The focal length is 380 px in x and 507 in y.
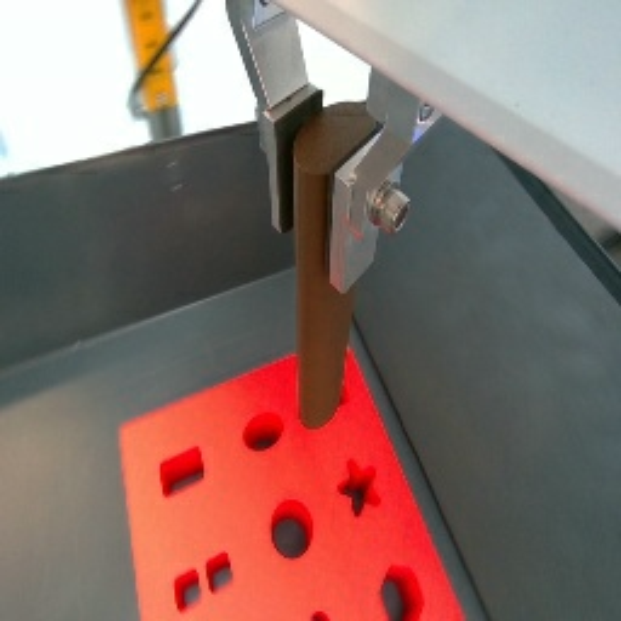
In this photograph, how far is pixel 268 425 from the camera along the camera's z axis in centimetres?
36.2

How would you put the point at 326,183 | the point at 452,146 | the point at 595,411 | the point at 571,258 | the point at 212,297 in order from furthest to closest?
1. the point at 212,297
2. the point at 452,146
3. the point at 571,258
4. the point at 595,411
5. the point at 326,183

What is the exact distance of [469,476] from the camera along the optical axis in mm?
357

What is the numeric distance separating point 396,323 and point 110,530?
12.73 inches

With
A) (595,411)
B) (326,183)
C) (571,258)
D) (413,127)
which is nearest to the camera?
(413,127)

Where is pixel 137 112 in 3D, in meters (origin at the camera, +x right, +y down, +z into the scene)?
(-0.175, -0.156, 0.395)

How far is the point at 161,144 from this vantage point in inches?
14.21

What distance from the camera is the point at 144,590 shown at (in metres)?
0.28

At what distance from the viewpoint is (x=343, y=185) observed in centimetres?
11.3

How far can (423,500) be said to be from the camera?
380 millimetres

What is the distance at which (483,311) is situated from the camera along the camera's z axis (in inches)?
14.55

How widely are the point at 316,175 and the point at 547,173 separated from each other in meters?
0.07

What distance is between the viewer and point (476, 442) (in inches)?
14.08

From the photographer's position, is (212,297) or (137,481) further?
(212,297)

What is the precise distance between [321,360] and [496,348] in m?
0.24

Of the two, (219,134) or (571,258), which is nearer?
(571,258)

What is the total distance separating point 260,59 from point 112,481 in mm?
344

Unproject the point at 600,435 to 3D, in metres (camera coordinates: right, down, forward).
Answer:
(0.238, 0.075, 0.301)

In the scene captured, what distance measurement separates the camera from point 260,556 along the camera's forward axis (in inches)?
11.64

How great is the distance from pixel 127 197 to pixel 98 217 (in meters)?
0.03

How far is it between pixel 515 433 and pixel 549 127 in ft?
1.09

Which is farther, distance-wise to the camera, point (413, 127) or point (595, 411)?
point (595, 411)

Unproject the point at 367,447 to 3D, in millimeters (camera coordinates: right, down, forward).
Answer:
(58, 94, 345)
